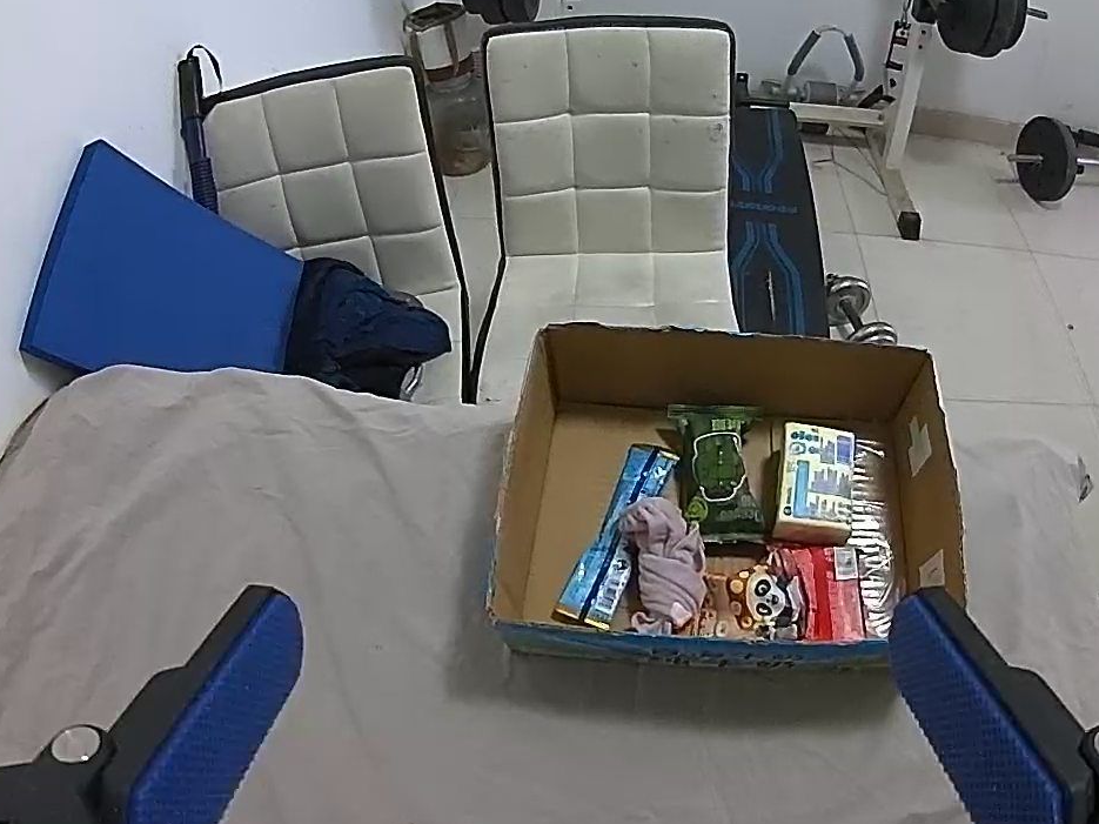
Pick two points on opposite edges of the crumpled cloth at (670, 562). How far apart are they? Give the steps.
Real span ~ 5.5 cm
Edge pixels: (633, 567), (705, 558)
Span in the image = sqrt((705 - 633)**2 + (567 - 558)**2) = 73 px
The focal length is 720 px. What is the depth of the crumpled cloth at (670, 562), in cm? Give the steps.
Depth = focal length * real span / span in the image = 720 * 5.5 / 73 = 54.2 cm
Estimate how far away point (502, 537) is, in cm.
50.1
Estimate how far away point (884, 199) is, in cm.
201.8
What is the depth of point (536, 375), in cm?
58.5
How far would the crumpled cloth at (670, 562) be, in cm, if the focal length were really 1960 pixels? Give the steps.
Depth = focal length * real span / span in the image = 1960 * 5.5 / 73 = 147.7 cm
